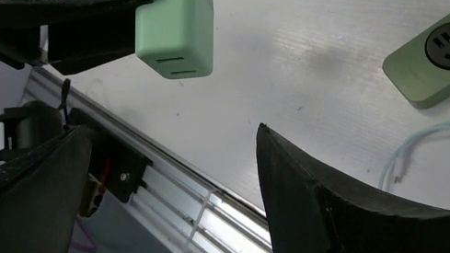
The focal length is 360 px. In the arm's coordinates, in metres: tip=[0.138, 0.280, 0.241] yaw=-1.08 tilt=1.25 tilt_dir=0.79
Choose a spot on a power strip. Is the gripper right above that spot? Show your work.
Power strip: at (432, 63)
Going straight down, the gripper lands at: (354, 163)
Error right in the image ≈ 0.073 m
Error up in the image ≈ 0.069 m
Image right, in the arm's axes = (cos(yaw), sin(yaw)) = (cos(-1.08), sin(-1.08)) = (0.471, -0.882)
Image up, in the arm's axes = (-sin(yaw), cos(yaw)) = (0.882, 0.471)
Move = error right * image right + error up * image up = 0.073 * (0.471, -0.882) + 0.069 * (0.882, 0.471) = (0.095, -0.032) m
New position = tip + move = (0.138, 0.280) + (0.095, -0.032) = (0.233, 0.248) m
Distance to move = sqrt(0.095^2 + (-0.032)^2) = 0.100 m
Lined up (within 0.02 m)? 0.100 >= 0.02, so no
